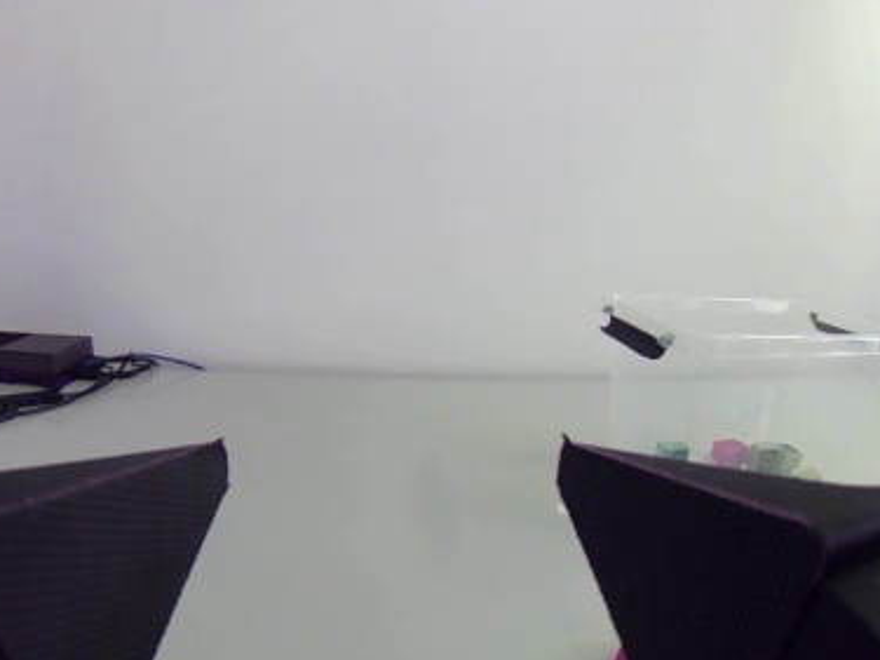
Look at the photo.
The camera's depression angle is 13°.
